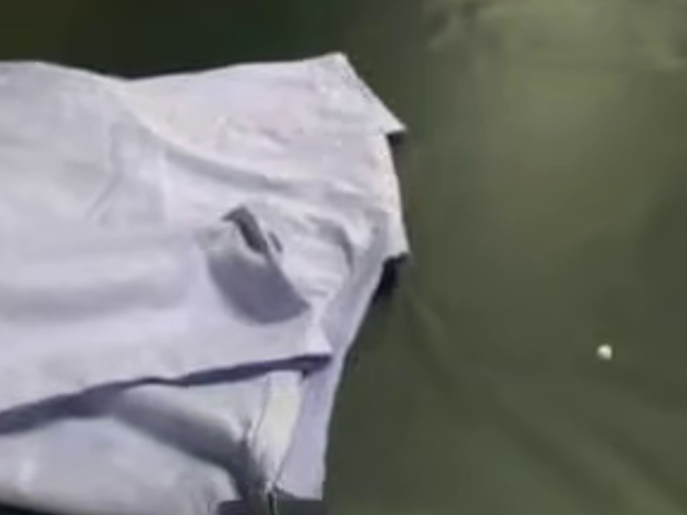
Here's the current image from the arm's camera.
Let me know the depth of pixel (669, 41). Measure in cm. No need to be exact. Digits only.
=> 54
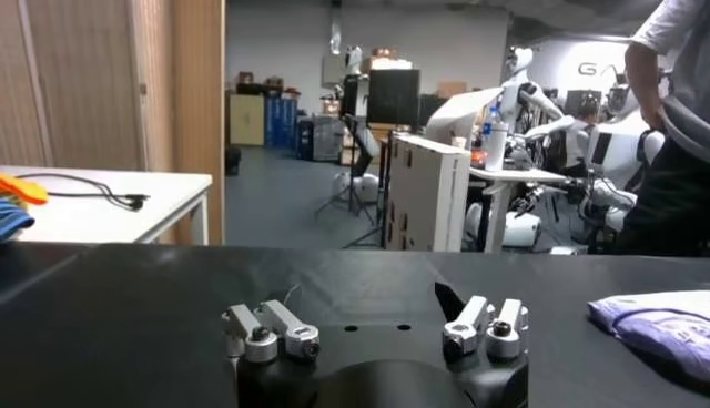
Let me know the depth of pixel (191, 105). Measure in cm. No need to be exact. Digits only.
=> 202
